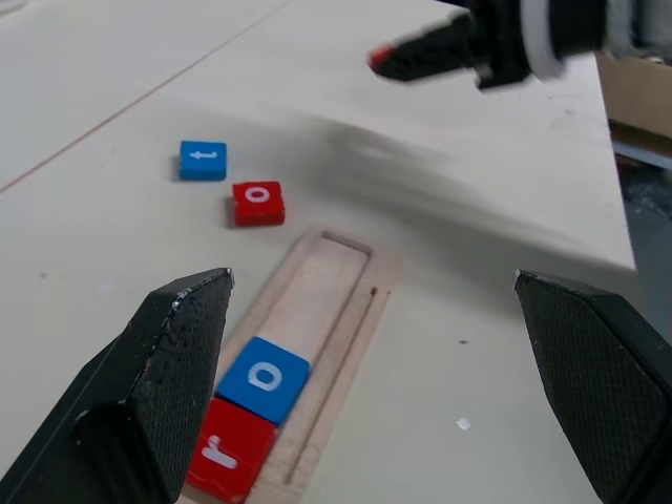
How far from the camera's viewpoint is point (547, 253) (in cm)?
26.3

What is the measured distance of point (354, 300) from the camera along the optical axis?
0.215m

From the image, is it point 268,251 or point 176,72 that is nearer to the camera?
point 268,251

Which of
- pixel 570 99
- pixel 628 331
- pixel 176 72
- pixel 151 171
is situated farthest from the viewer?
pixel 570 99

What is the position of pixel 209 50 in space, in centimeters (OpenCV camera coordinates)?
(-11.4, -18.4, 37.1)

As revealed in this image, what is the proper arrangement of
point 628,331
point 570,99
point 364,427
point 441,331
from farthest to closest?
point 570,99
point 441,331
point 364,427
point 628,331

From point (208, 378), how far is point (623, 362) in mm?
75

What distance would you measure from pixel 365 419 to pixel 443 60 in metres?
0.205

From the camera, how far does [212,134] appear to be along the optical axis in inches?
11.49

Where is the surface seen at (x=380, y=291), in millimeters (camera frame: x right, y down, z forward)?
(24, 20, 222)

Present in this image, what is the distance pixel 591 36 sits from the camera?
0.682 ft

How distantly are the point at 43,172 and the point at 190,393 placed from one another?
23.5cm

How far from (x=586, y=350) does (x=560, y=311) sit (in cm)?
1.0

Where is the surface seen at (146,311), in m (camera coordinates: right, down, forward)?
(-0.033, 0.010, 0.071)

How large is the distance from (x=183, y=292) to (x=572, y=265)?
25.6cm

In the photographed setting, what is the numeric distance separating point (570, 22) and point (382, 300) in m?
0.171

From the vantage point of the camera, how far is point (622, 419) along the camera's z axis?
0.214 feet

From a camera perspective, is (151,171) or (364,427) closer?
(364,427)

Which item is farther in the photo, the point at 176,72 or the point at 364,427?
the point at 176,72

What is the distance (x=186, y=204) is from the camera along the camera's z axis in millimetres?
245

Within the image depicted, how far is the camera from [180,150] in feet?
0.905

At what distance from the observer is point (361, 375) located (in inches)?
7.49

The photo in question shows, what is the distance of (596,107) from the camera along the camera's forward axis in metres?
0.422
